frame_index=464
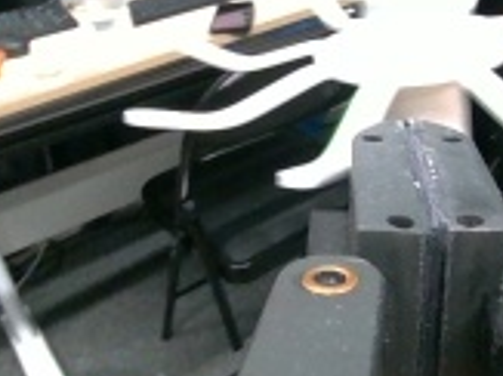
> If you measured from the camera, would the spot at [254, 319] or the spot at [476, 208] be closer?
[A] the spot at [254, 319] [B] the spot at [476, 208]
[B] the spot at [476, 208]
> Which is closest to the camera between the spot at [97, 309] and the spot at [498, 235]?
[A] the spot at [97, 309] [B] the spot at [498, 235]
[B] the spot at [498, 235]
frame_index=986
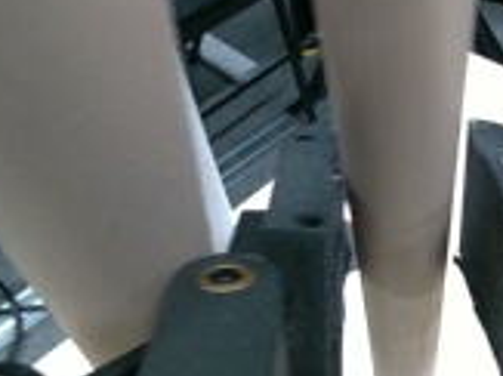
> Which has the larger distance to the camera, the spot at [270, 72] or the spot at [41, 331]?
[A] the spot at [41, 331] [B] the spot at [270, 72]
[B] the spot at [270, 72]
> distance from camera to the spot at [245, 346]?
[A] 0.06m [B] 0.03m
[A] 0.06m
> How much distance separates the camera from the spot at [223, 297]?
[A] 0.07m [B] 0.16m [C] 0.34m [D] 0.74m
[A] 0.07m
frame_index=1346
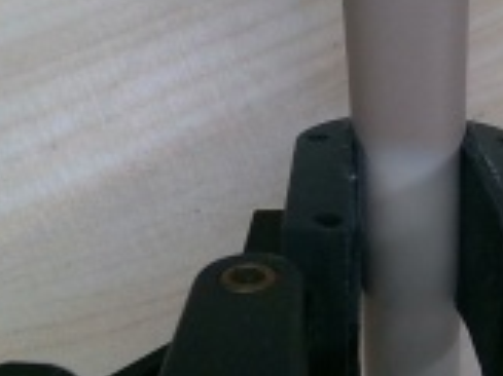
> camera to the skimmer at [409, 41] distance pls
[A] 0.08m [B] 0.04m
[A] 0.08m
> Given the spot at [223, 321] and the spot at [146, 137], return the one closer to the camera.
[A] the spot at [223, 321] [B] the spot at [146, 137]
[A] the spot at [223, 321]
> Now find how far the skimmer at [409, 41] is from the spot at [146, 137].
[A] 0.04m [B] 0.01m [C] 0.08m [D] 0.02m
[C] 0.08m
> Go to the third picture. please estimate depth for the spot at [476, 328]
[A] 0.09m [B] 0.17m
[A] 0.09m
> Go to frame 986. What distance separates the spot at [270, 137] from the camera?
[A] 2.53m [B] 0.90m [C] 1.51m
[C] 1.51m
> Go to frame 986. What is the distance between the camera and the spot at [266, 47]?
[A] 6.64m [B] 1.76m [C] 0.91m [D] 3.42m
[B] 1.76m
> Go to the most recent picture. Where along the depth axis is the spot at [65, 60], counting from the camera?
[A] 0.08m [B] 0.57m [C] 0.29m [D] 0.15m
[D] 0.15m
